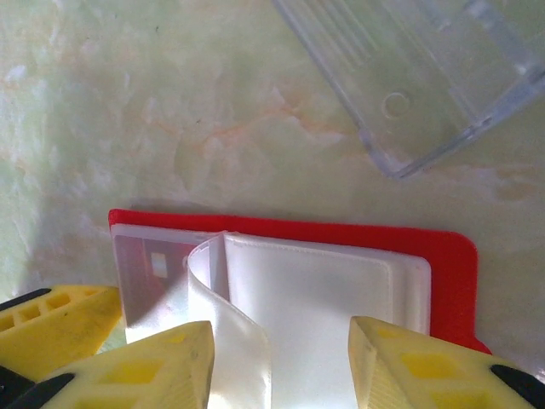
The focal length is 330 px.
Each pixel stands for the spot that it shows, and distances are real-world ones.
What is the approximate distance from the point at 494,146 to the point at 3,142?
28.8 cm

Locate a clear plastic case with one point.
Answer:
(426, 69)

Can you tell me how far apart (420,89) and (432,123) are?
10mm

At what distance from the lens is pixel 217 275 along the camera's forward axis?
0.128 meters

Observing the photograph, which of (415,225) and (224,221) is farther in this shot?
(224,221)

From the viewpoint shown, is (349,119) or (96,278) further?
(96,278)

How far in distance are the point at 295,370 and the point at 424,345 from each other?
6.4cm

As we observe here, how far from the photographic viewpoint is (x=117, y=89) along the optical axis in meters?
0.156

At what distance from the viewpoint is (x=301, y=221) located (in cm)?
11.5

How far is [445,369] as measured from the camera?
2.72 inches

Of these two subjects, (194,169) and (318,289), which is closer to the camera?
(318,289)

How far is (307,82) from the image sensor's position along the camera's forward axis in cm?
10.6

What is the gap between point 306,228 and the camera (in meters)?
0.114

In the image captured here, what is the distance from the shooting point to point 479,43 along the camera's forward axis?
8.1 centimetres

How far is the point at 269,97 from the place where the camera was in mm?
114

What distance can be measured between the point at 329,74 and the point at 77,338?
172 millimetres

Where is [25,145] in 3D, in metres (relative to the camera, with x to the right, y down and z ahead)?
(-0.162, -0.039, 0.214)

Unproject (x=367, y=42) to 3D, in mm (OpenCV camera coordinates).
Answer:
(27, -47, 95)
